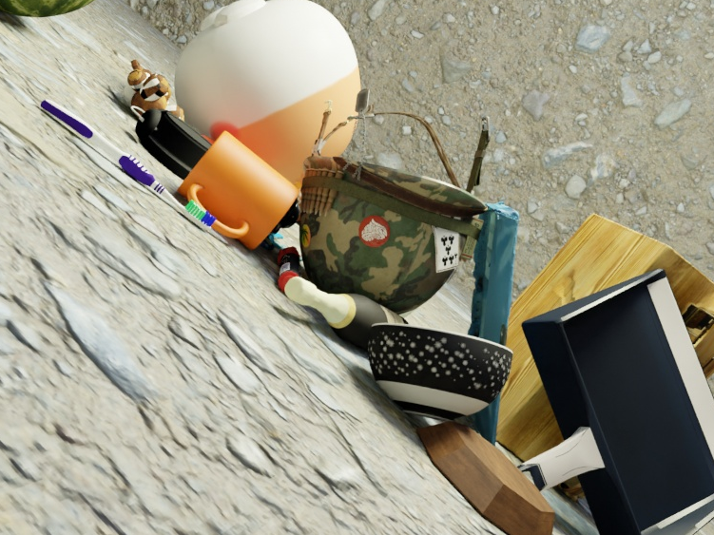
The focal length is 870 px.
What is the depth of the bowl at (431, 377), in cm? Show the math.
Opposite edges: (367, 351), (508, 376)
Physical span ≈ 12.1 cm
Span in the image = √((508 − 367)² + (376 − 351)²) = 143 px
Distance from the camera = focal length × physical span / span in the image = 870 × 12.1 / 143 = 73.6 cm
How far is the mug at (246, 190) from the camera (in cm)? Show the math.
Opposite edges: (197, 163), (277, 227)
Physical span ≈ 10.1 cm
Span in the image = √((277 − 197)² + (227 − 163)²) = 102 px
Distance from the camera = focal length × physical span / span in the image = 870 × 10.1 / 102 = 86.1 cm
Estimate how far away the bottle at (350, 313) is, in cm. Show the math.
Opposite edges: (282, 286), (404, 323)
Physical span ≈ 11.7 cm
Span in the image = √((404 − 282)² + (323 − 286)²) = 127 px
Distance from the camera = focal length × physical span / span in the image = 870 × 11.7 / 127 = 80.1 cm
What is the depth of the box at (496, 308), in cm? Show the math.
Opposite edges: (499, 203), (479, 433)
Physical span ≈ 23.7 cm
Span in the image = √((499 − 479)² + (433 − 203)²) = 231 px
Distance from the camera = focal length × physical span / span in the image = 870 × 23.7 / 231 = 89.3 cm
